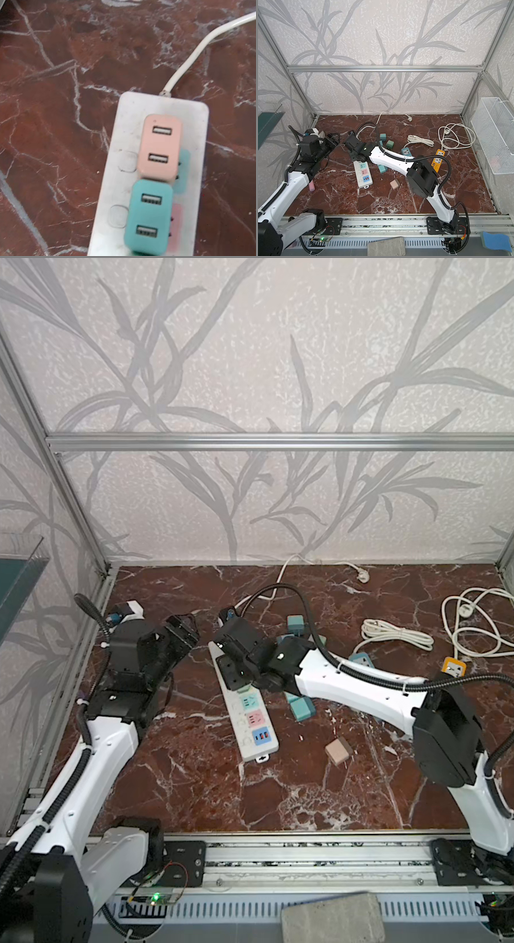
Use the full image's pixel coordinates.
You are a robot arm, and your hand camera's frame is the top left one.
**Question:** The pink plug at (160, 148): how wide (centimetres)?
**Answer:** 2.6 cm, roughly.

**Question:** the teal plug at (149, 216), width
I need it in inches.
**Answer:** The teal plug at (149, 216): about 1.0 in.

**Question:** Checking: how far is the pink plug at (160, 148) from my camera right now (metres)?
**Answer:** Looks like 0.164 m.

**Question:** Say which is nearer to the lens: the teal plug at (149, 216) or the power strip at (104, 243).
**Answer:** That would be the teal plug.

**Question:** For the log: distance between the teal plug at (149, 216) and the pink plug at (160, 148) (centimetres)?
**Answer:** It's about 4.0 cm.

